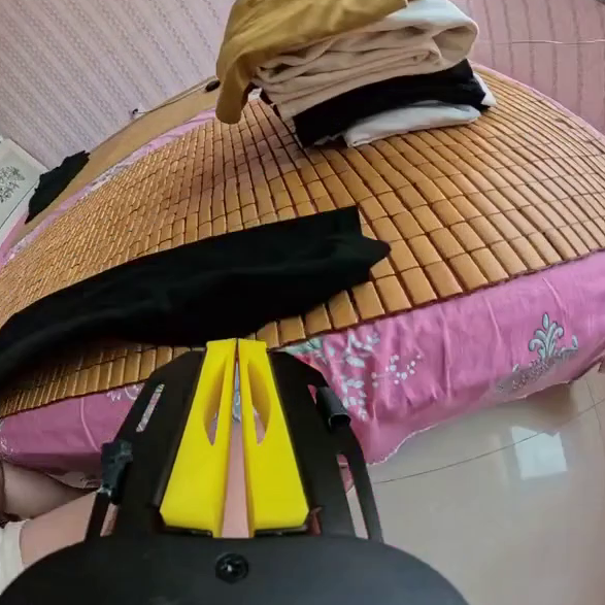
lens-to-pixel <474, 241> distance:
23cm.
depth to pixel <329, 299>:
24cm.
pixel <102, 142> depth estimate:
129cm.
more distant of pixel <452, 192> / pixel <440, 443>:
Pixel <440, 443>.
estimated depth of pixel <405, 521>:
45cm.
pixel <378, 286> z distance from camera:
24cm.
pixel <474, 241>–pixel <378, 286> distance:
10cm.
